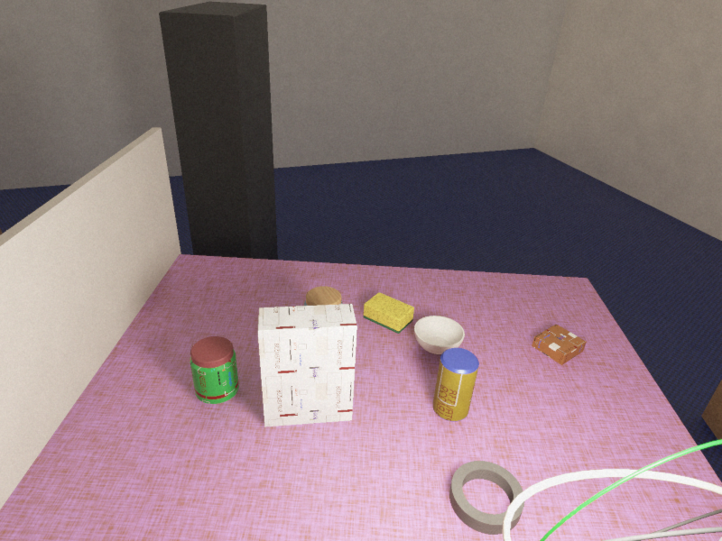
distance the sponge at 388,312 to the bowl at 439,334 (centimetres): 12.0
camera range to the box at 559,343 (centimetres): 106.6
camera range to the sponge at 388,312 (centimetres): 111.5
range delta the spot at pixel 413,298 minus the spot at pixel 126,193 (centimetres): 18.9
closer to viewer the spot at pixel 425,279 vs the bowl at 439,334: bowl at 439,334
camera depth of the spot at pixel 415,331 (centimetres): 105.5
